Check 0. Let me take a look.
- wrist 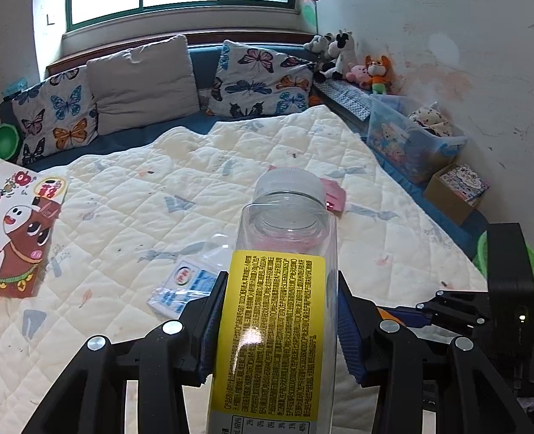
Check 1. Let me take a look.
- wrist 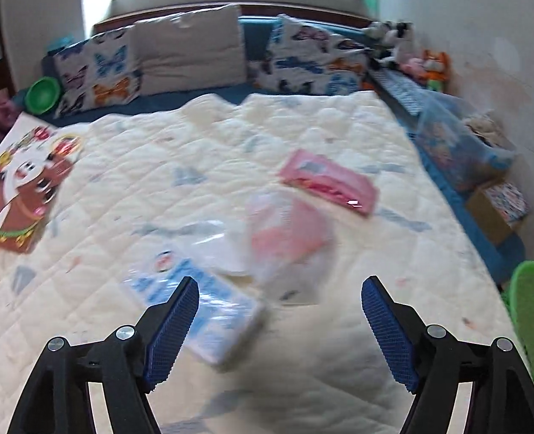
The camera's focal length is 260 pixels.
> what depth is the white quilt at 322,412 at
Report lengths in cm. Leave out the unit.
17.4
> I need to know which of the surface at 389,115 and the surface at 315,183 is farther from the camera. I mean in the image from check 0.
surface at 389,115
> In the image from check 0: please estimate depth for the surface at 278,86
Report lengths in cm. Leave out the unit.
140.0
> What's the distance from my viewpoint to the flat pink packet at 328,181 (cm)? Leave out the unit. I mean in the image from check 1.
31.6
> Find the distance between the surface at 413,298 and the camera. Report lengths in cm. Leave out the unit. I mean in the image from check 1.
24.6
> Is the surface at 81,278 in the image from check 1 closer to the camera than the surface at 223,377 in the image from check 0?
no
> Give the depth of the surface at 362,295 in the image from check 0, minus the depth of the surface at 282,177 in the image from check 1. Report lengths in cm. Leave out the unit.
-4.8
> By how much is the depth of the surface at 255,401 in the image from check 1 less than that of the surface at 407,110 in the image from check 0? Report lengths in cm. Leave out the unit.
95.1
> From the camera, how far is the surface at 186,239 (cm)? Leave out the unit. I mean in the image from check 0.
33.1
